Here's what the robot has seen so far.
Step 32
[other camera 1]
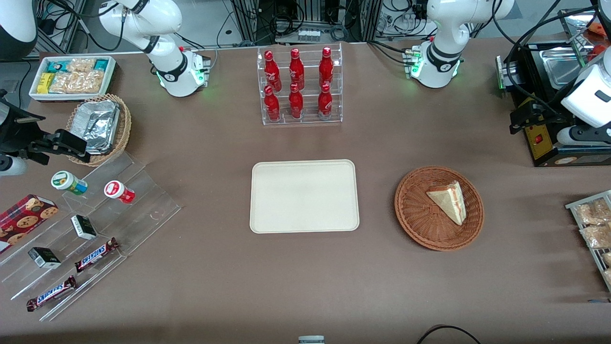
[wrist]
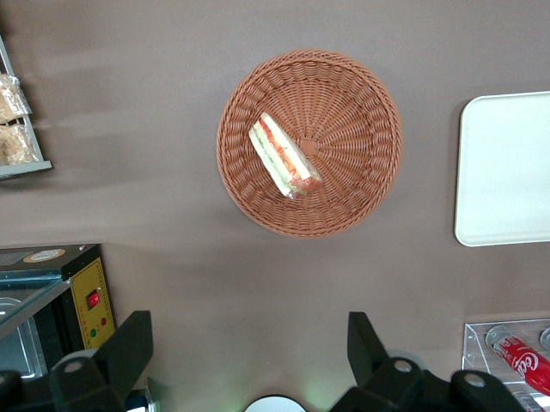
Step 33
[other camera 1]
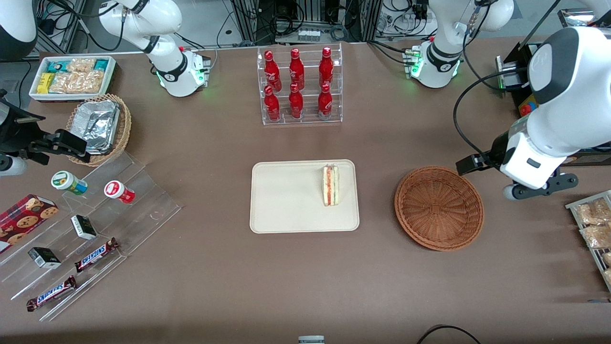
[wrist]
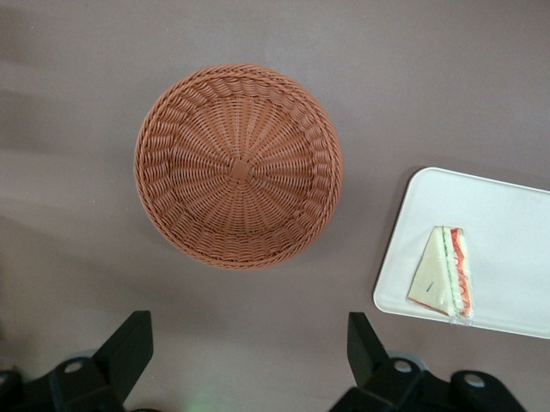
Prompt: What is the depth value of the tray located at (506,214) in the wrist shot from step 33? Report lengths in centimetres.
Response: 55.2

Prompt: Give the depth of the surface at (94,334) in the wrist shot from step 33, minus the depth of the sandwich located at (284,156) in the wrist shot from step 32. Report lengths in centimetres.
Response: 12.4

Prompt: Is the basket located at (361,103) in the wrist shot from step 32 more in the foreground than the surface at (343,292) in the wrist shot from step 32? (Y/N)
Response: Y

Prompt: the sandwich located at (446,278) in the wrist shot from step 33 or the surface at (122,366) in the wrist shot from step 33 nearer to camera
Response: surface at (122,366) in the wrist shot from step 33

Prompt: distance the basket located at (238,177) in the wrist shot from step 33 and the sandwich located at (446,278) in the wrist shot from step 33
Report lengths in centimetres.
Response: 35.3

